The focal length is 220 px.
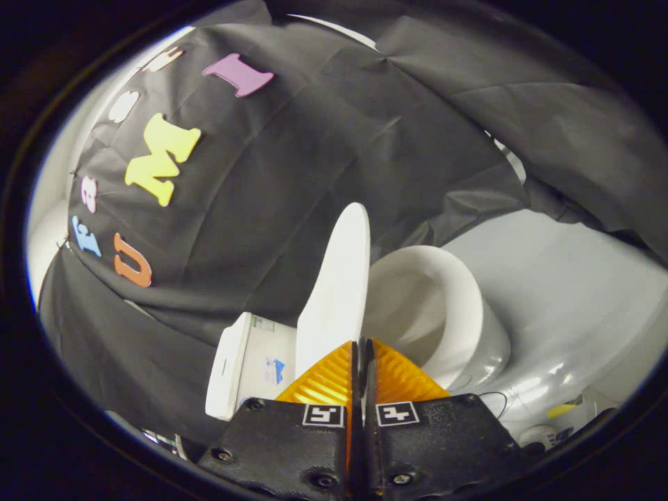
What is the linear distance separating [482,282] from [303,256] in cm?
77.3

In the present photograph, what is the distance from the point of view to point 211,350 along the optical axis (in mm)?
1144

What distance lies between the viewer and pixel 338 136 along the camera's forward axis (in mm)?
761

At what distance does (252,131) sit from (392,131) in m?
0.534

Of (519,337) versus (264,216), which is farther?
(264,216)

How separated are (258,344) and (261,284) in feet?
2.061

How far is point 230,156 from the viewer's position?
738 millimetres

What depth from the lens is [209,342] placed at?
1.184 meters

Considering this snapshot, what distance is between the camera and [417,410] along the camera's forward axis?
2.35 inches

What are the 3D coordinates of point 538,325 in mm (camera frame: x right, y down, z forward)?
(521, 228, 359)

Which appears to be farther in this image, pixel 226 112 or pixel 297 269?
pixel 297 269

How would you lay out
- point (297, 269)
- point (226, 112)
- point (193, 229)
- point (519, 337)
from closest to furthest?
point (519, 337), point (226, 112), point (193, 229), point (297, 269)

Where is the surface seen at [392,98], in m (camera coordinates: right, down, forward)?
(0.182, -0.628, 0.599)

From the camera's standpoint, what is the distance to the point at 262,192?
0.852m

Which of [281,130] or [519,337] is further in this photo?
[281,130]

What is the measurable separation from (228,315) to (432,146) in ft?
4.778

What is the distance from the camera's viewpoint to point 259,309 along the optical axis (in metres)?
1.220

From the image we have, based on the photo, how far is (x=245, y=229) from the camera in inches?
36.64

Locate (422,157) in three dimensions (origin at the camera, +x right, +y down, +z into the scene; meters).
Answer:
(0.342, -0.430, 0.772)

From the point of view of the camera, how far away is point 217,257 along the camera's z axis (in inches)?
38.85

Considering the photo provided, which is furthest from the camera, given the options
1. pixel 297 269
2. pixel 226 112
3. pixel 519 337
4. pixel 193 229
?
pixel 297 269

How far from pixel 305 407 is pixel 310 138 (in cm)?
89.0

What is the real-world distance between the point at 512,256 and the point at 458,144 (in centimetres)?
52.4
